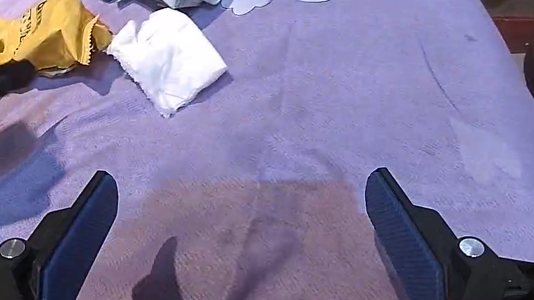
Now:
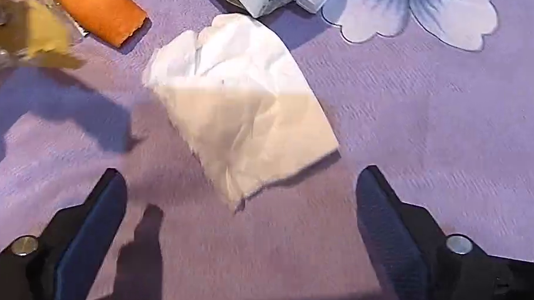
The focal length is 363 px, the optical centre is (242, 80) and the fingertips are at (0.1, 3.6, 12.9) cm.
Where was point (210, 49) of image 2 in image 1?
[144, 29]
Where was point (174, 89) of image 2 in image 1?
[122, 50]
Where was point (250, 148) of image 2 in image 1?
[172, 79]
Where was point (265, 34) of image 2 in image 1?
[178, 15]
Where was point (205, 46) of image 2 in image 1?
[142, 28]
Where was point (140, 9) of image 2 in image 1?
[105, 25]
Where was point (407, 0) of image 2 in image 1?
out of view
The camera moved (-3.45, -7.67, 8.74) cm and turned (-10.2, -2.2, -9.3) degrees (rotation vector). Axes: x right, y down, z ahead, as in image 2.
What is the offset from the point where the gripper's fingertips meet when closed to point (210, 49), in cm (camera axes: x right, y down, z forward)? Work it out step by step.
Match in image 1: (144, 29)
Lens distortion: small
Corrected for the turn = (144, 29) rotated by (10.2, 2.2, 9.3) degrees = (170, -53)
Disparity in y = -53 - 49 = -102 px
Pixels from centre = -53 - 80 = -133 px
Depth = (focal length · move down - pixels from centre · move ahead) / disparity = (363 · (-7.67) - (-133) · 8.74) / (-102) = (-2784.21 - (-1162.42)) / (-102) = -1621.79 / (-102) = 15.9 cm
Right of the camera = (x - centre x) · depth / focal length = (210 - 242) · 15.9 / 363 = -1.4 cm
Down from the camera = (y - centre y) · depth / focal length = (49 - 80) · 15.9 / 363 = -1.4 cm
From the fingertips = (right, down, depth) - fingertips = (-1.4, -1.4, 15.9) - (0.1, 3.6, 12.9) = (-1.5, -5.0, 3.0) cm
Between the fingers? no
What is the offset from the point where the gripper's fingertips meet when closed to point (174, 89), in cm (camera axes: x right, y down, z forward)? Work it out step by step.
Match in image 1: (122, 50)
Lens distortion: small
Corrected for the turn = (122, 50) rotated by (10.2, 2.2, 9.3) degrees = (145, -34)
Disparity in y = -34 - 89 = -123 px
Pixels from centre = -34 - 80 = -114 px
Depth = (focal length · move down - pixels from centre · move ahead) / disparity = (363 · (-7.67) - (-114) · 8.74) / (-123) = (-2784.21 - (-996.36)) / (-123) = -1787.85 / (-123) = 14.5 cm
Right of the camera = (x - centre x) · depth / focal length = (174 - 242) · 14.5 / 363 = -2.7 cm
Down from the camera = (y - centre y) · depth / focal length = (89 - 80) · 14.5 / 363 = 0.4 cm
From the fingertips = (right, down, depth) - fingertips = (-2.7, 0.4, 14.5) - (0.1, 3.6, 12.9) = (-2.8, -3.2, 1.6) cm
Between the fingers? no
